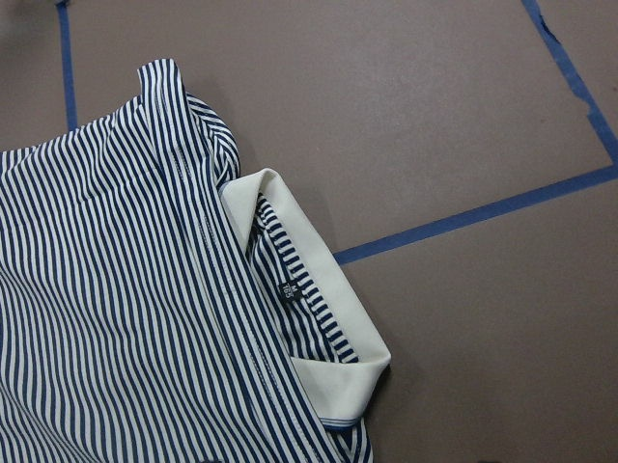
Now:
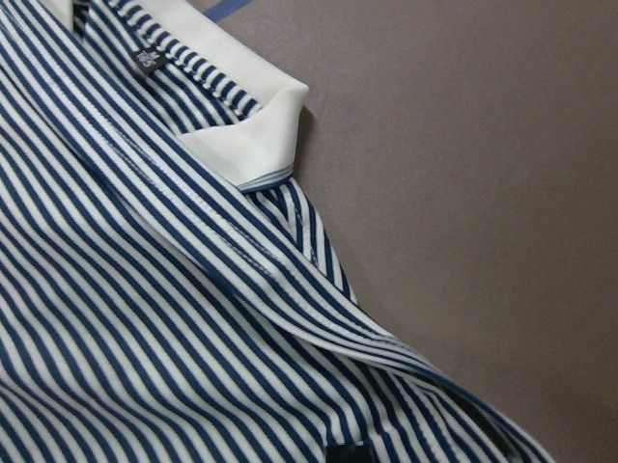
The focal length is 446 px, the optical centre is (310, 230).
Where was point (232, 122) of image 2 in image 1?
[333, 357]
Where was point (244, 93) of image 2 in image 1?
[347, 342]
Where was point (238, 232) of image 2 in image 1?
[316, 457]
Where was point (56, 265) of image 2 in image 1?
[201, 425]
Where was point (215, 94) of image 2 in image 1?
[327, 335]
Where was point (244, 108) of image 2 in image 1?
[344, 352]
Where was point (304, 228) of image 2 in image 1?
[360, 458]
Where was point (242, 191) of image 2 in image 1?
[326, 427]
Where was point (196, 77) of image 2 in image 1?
[317, 317]
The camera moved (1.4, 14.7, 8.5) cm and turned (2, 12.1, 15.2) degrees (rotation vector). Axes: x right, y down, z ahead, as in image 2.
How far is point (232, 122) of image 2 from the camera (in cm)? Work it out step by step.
Match in image 1: (333, 357)
Lens distortion: small
Corrected for the turn = (333, 357) rotated by (-2, -12.1, -15.2) degrees = (274, 376)
Disparity in y = 376 − 122 = 254 px
Pixels from centre = 376 − 230 = 146 px
Depth = (focal length × move down − pixels from centre × move ahead) / disparity = (446 × 14.7 − 146 × 8.5) / 254 = (6556.2 − 1241) / 254 = 5315.2 / 254 = 20.9 cm
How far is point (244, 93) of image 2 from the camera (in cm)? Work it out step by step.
Match in image 1: (347, 342)
Lens distortion: small
Corrected for the turn = (347, 342) rotated by (-2, -12.1, -15.2) degrees = (284, 357)
Disparity in y = 357 − 93 = 264 px
Pixels from centre = 357 − 230 = 127 px
Depth = (focal length × move down − pixels from centre × move ahead) / disparity = (446 × 14.7 − 127 × 8.5) / 264 = (6556.2 − 1079.5) / 264 = 5476.7 / 264 = 20.7 cm
